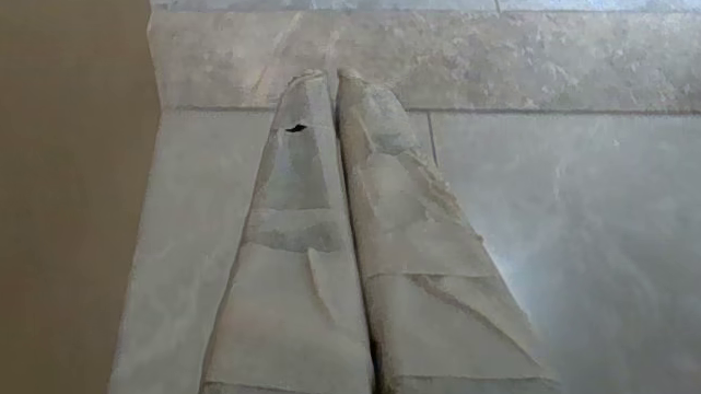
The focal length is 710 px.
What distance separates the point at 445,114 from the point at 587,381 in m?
0.42

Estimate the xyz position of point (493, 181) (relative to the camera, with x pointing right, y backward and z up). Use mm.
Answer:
(191, -1003, 24)

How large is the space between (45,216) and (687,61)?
3.364 feet

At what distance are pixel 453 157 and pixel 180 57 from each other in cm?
46.3

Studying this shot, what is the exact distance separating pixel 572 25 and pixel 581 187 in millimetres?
358

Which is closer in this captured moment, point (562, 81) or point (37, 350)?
point (37, 350)

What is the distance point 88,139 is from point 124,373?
27.9 centimetres

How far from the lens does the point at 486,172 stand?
101.1cm

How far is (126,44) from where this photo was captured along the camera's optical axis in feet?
2.68

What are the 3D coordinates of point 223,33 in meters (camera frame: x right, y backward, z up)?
(-0.216, -1.166, 0.275)

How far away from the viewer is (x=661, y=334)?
2.877 ft

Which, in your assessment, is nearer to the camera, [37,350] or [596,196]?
[37,350]

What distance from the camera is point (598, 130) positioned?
3.531 feet

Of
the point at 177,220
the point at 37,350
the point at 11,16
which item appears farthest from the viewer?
the point at 177,220

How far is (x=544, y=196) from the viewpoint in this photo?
993 mm

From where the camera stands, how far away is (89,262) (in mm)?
688

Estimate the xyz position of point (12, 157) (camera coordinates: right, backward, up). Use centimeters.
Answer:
(-24.4, -48.9, 2.8)

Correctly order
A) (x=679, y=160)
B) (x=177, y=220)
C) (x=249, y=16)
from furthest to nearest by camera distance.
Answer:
(x=249, y=16) > (x=679, y=160) > (x=177, y=220)

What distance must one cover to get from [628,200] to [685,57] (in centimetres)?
34.4

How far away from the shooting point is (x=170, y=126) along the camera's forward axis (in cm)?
102.6

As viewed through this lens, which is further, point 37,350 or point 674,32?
point 674,32

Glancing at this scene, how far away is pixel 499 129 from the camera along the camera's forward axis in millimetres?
1064

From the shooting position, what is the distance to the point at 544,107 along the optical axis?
1.10m
